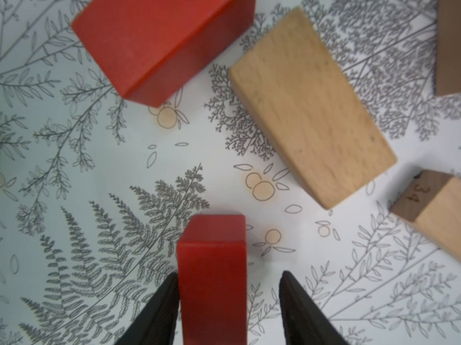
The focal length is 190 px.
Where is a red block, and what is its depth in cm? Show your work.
Pixel: (213, 240)
Edge pixels: (178, 279), (246, 279)
Apparent size = 246 − 178 = 68 px
Actual size ≈ 2.8 cm
Depth = focal length × actual size / apparent size = 190 × 2.8 / 68 = 7.8 cm
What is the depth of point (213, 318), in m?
0.08
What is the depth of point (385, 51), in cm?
8.6
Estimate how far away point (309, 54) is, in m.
0.06
